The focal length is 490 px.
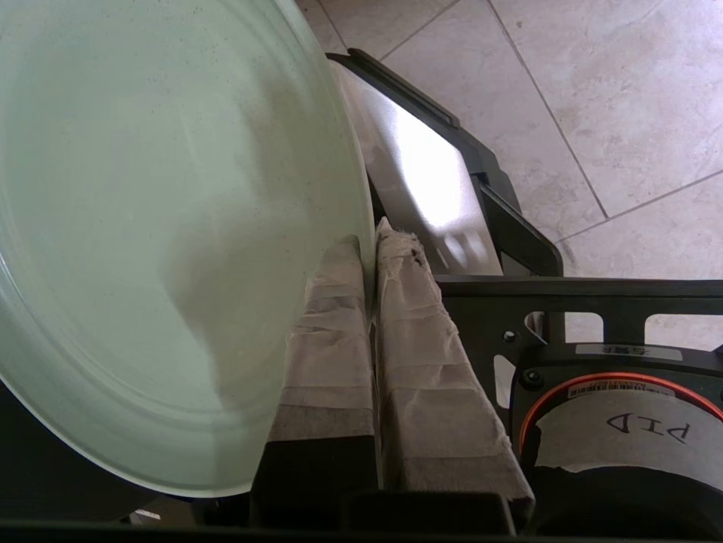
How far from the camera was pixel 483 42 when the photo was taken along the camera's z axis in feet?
2.003

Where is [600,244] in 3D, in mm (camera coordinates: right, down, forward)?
(308, -34, 647)

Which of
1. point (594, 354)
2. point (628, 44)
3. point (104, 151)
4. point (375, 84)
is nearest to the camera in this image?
point (104, 151)

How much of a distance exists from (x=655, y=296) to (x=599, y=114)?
1.480ft

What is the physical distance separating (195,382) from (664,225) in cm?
60.8

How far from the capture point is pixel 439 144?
44.3 cm

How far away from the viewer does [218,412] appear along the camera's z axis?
19.8 cm

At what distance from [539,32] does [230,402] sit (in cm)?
57.6

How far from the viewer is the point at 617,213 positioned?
625 mm

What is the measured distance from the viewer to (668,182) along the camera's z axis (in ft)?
1.943

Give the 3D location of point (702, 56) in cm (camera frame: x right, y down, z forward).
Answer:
(36.1, -22.9, 53.7)

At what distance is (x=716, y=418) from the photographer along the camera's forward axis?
197 mm

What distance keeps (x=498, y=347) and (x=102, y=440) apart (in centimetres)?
18.5

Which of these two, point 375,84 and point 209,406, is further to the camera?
point 375,84

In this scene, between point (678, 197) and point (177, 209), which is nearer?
point (177, 209)

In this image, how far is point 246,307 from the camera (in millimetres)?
189

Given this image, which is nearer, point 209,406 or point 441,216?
point 209,406

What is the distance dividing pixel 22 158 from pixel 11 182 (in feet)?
0.037

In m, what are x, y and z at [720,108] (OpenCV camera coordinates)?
(0.387, -0.176, 0.547)

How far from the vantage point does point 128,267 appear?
0.199 m

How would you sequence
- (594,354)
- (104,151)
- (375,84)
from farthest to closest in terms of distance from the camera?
(375,84) → (594,354) → (104,151)

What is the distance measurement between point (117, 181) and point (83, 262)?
40 millimetres

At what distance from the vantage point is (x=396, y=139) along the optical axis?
17.50 inches
